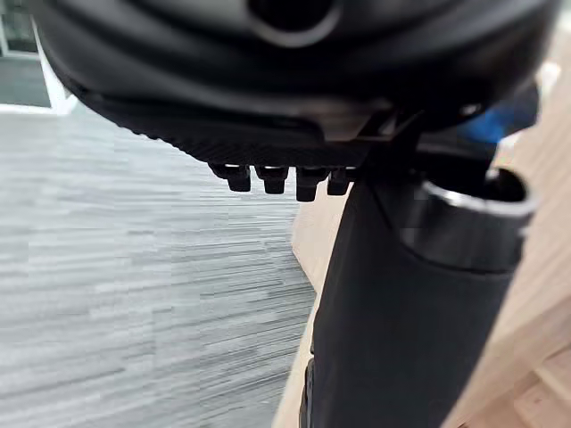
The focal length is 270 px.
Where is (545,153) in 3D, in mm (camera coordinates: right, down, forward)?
(211, -62, 224)

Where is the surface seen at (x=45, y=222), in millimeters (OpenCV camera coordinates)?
(-1020, -15, 1073)

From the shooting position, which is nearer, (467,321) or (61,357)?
(467,321)

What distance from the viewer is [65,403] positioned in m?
0.621

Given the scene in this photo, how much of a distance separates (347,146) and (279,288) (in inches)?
42.77

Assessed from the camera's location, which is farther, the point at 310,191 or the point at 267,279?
the point at 267,279

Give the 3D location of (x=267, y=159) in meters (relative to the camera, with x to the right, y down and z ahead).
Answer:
(-0.008, -0.017, 0.068)

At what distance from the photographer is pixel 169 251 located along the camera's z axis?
3.690 feet

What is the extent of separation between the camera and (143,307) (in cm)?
88.1

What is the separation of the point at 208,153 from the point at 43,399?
2.981 feet

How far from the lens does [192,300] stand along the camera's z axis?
95.4cm

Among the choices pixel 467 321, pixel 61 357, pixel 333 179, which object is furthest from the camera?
pixel 61 357

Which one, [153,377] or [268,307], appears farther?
[268,307]

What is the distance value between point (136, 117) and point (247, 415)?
32.99 inches

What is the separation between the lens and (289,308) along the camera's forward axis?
103.1cm

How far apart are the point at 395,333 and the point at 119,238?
4.269 feet

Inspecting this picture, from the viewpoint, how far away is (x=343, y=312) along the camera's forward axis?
6.2 centimetres

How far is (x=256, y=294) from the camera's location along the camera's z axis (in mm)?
1045

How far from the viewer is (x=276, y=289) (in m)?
1.094

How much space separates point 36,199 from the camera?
1171 millimetres

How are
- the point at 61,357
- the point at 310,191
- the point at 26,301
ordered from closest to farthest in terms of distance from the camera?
the point at 310,191 → the point at 61,357 → the point at 26,301

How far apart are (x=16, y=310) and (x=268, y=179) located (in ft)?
3.500

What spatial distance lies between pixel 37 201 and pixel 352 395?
5.239ft
